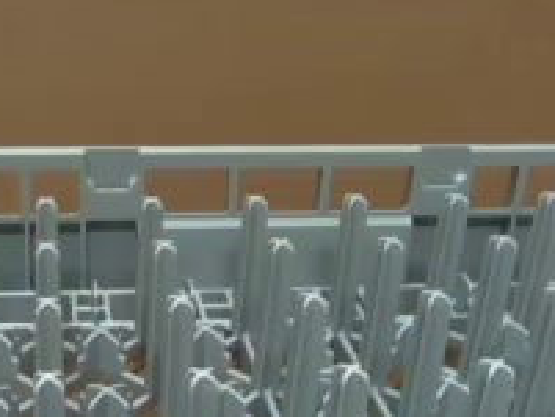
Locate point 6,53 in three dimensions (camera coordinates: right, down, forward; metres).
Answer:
(-0.169, -0.097, 0.544)

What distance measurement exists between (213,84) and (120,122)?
66 millimetres

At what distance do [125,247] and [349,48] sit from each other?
21.6cm

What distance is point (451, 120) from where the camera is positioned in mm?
647

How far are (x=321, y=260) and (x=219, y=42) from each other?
0.169 meters

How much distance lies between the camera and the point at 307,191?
0.534m

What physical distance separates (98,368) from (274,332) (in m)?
0.088

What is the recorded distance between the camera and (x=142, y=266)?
1.522 ft

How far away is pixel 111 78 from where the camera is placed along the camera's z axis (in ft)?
1.865

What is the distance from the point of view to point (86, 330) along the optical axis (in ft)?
1.489

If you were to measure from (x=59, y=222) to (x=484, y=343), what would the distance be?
0.726 ft

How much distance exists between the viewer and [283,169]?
0.521m

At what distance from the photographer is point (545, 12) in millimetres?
636

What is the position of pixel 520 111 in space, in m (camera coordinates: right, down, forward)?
(0.161, -0.065, 0.659)

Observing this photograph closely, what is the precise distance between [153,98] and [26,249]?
153 millimetres

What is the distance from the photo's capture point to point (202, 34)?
576mm

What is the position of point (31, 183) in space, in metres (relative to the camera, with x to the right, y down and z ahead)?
(-0.131, -0.014, 0.463)

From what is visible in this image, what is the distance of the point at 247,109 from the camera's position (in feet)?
1.977
